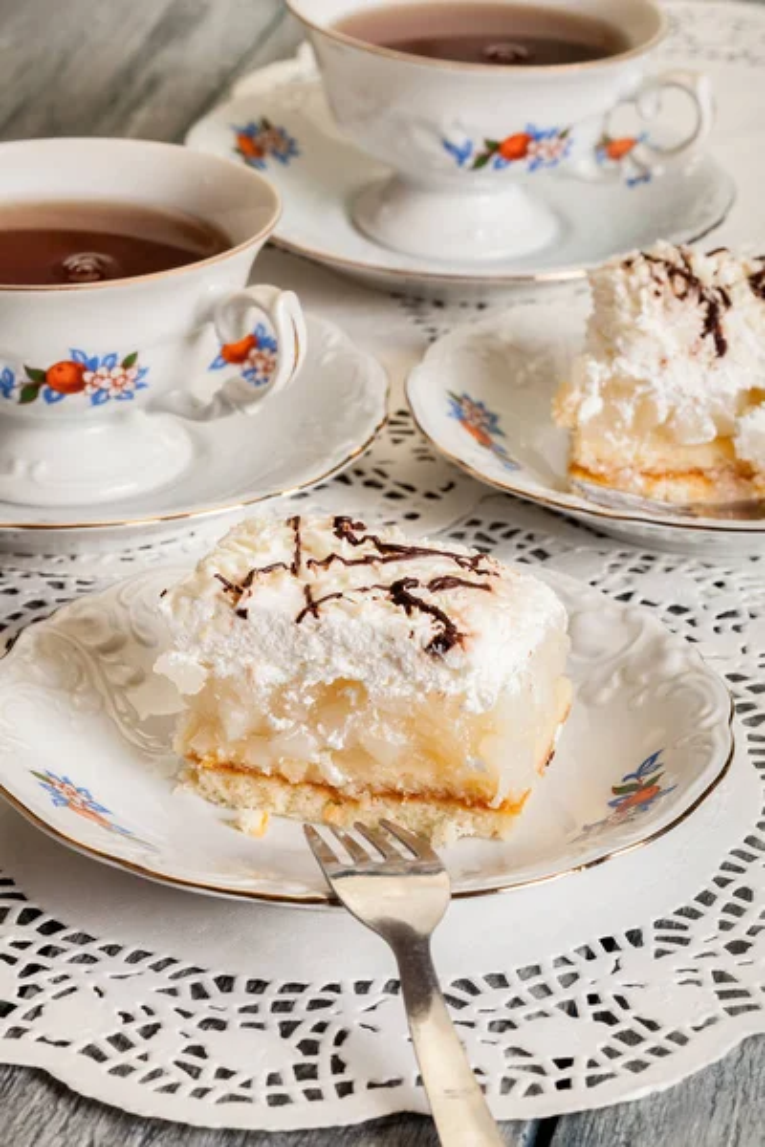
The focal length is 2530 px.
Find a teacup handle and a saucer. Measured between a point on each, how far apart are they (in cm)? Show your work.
Teacup handle: at (241, 346), depth ≈ 59.6 cm
Saucer: at (347, 169), depth ≈ 77.5 cm
Difference in the image plane ≈ 7.4 cm
Depth difference = 77.5 − 59.6 = 17.9 cm
Distance = √(difference in the image plane² + depth difference²) = √(7.4² + 17.9²) = 19.4 cm
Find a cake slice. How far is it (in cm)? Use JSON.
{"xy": [366, 677], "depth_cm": 47.5}
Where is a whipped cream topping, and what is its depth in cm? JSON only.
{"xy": [354, 612], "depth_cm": 47.1}
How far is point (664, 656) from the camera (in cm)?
51.4
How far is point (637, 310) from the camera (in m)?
0.590
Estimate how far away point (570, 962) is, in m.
0.460
